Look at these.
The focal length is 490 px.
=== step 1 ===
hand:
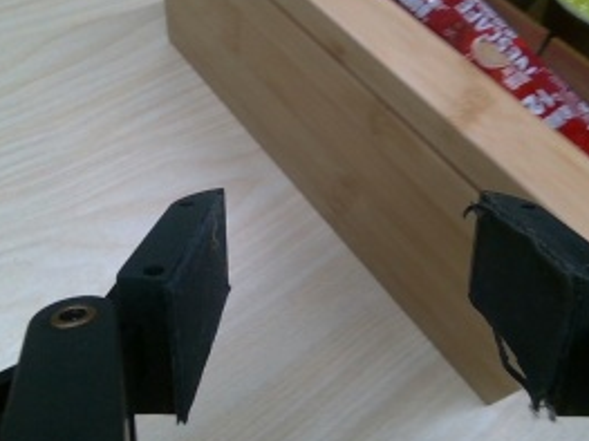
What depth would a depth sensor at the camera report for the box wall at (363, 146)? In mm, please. It's 160 millimetres away.
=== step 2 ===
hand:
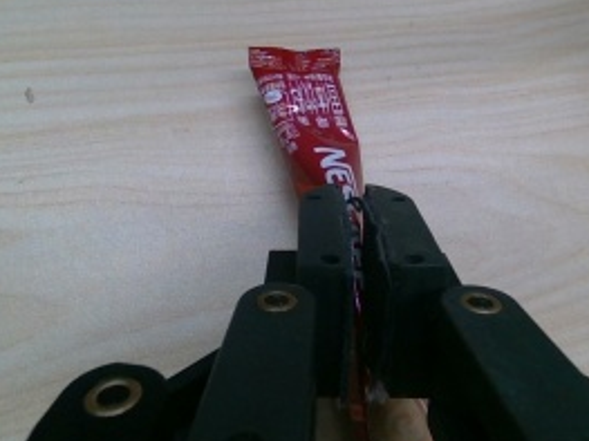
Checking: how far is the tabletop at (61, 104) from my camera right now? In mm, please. Somewhere near 141 millimetres.
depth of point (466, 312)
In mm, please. Maybe 69 millimetres.
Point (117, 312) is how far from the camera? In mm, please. The depth is 116 millimetres.
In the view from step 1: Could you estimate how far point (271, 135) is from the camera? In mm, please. I'd estimate 211 millimetres.
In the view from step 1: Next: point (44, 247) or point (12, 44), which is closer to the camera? Point (44, 247).
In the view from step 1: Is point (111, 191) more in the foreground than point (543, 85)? no
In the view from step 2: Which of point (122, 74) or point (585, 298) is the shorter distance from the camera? Point (585, 298) is closest.
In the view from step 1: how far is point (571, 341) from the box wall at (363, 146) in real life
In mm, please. 101 millimetres or so.
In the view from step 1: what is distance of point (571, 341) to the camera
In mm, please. Depth: 71 millimetres.
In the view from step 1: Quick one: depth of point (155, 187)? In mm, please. It's about 208 millimetres away.
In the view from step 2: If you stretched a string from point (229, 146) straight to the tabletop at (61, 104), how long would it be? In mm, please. Close to 51 millimetres.
